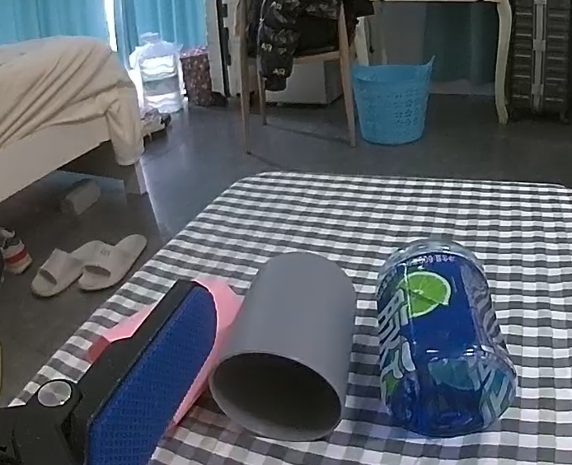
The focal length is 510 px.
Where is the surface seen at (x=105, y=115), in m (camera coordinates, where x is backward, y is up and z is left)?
(-1.620, 0.357, 0.624)

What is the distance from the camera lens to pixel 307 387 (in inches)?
11.41

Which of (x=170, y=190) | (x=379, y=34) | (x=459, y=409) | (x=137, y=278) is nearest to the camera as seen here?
(x=459, y=409)

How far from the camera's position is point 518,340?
0.301 meters

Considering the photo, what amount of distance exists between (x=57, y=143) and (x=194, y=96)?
5.153 ft

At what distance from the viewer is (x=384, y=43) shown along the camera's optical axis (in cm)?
257.4

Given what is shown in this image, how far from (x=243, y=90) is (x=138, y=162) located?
53.5cm

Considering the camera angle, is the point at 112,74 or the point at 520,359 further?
the point at 112,74

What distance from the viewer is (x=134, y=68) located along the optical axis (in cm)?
269.4

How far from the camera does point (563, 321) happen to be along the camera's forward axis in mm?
305

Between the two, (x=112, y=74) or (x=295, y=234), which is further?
(x=112, y=74)

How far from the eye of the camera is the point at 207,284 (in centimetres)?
32.8

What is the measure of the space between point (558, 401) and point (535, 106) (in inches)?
85.02

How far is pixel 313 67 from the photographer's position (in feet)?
8.258

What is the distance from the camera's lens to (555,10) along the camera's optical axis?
1795mm

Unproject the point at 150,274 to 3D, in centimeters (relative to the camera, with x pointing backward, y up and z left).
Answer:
(-44.1, -3.9, 12.1)

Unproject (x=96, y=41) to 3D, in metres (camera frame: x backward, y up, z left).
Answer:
(-1.565, 0.595, 0.676)

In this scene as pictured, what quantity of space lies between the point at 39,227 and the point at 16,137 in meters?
0.448

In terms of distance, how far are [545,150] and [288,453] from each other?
1.883 meters

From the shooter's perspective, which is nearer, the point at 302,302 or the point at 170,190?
the point at 302,302

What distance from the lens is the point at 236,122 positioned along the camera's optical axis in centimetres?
251.4

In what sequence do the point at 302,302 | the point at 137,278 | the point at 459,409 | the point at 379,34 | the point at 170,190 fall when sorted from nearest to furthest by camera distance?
the point at 459,409 → the point at 302,302 → the point at 137,278 → the point at 170,190 → the point at 379,34

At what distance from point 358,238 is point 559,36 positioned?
6.432ft
